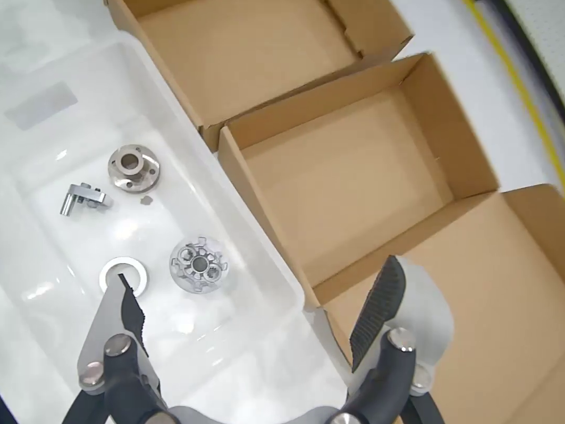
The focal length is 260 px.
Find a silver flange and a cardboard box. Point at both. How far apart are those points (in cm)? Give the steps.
Silver flange: pixel (133, 168), depth ≈ 29.5 cm
Cardboard box: pixel (232, 40), depth ≈ 32.9 cm
Difference across the image ≈ 21.5 cm
Depth difference = 32.9 - 29.5 = 3.4 cm
Distance = sqrt(difference across the image^2 + depth difference^2) = sqrt(21.5^2 + 3.4^2) = 21.8 cm
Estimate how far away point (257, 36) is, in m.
0.337
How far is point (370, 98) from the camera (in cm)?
37.4
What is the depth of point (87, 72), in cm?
22.5
